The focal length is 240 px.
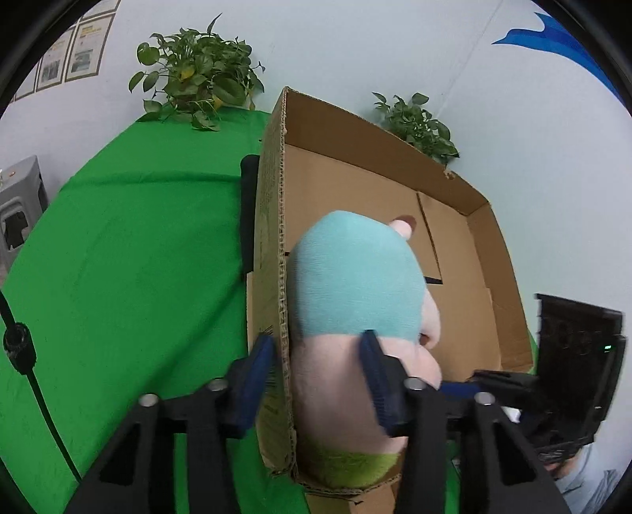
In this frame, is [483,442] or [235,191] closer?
[483,442]

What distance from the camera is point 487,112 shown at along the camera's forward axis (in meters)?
0.713

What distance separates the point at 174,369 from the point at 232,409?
14.3 centimetres

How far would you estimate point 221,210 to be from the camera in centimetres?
32.9

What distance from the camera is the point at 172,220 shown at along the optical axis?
0.279 m

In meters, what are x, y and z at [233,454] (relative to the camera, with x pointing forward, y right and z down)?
(0.143, -0.064, 0.140)

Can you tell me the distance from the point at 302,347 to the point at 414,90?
4.499 ft

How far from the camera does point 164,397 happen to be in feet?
0.489

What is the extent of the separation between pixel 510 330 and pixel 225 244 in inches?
20.07

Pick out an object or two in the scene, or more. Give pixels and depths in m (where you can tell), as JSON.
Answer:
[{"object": "black cable", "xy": [23, 356]}, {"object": "green tablecloth", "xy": [126, 277], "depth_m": 0.202}, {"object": "large cardboard box", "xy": [486, 277], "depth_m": 0.410}]

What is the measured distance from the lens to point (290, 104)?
0.782ft

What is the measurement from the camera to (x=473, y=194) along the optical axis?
40.3cm

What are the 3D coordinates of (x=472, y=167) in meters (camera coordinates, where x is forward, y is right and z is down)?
(0.839, 0.695, -0.475)

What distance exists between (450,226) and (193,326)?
1.477ft

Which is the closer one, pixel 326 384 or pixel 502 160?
pixel 326 384

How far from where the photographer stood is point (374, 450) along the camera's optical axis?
3.68 inches

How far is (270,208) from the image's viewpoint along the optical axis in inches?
6.26

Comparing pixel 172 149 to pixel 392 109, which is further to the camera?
pixel 392 109
